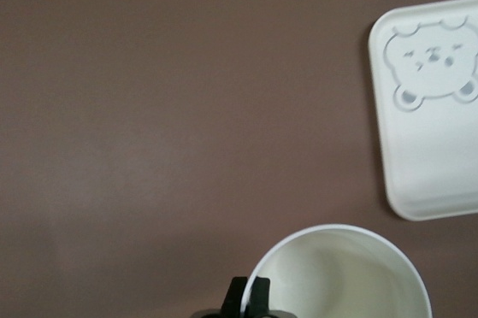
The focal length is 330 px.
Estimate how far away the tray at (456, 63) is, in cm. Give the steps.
Real size ≈ 22.5 cm
Edges: (452, 0), (477, 211)
Apparent size = √((477 − 452)² + (211 − 0)²) = 212 px
Distance from the camera = focal length × real size ÷ apparent size = 330 × 22.5 ÷ 212 = 35.0 cm
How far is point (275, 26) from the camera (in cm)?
35.4
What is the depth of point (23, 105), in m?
0.367
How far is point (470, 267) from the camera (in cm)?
36.5
